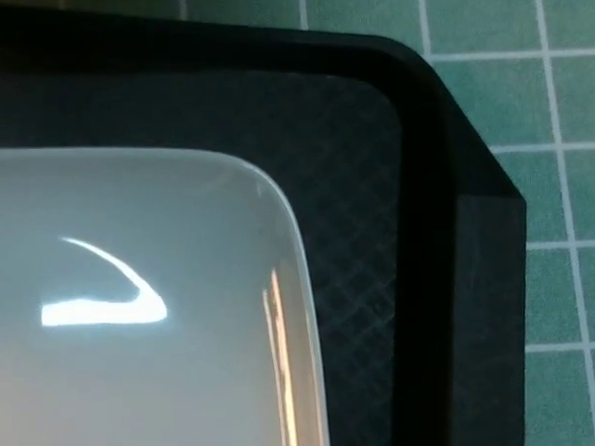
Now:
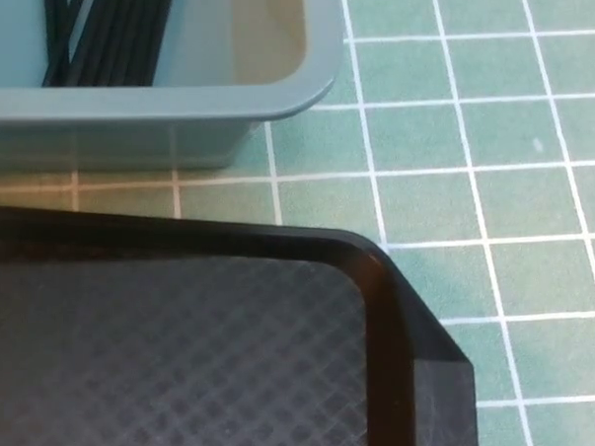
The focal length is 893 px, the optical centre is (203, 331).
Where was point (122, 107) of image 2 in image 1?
out of view
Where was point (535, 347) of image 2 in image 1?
[594, 181]
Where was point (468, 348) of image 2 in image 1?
[518, 181]
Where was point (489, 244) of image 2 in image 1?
[550, 56]
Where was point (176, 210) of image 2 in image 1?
[182, 10]
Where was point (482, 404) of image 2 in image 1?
[530, 246]
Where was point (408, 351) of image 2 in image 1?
[451, 185]
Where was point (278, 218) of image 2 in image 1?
[304, 21]
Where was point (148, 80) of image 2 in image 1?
out of view
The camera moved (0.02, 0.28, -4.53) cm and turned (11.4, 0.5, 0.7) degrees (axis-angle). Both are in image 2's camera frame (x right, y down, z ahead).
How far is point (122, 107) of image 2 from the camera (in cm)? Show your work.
Same point in image 1: out of view, so can't triangulate
Depth ≈ 33.1 cm
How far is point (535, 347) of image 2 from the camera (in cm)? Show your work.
Same point in image 1: (594, 181)
Lens distortion: small
Without the rotation = (594, 181) rotated by (-11.4, -0.5, -0.7) degrees = (579, 356)
Shift in x = 579 - 535 = 44 px
Pixels from centre = 579 - 203 = 376 px
Depth = (focal length × move right - pixels from centre × move ahead) / shift = (893 × 0.02 - 376 × (-4.53)) / 44 = (17.86 - (-1703.28)) / 44 = 1721.14 / 44 = 39.1 cm
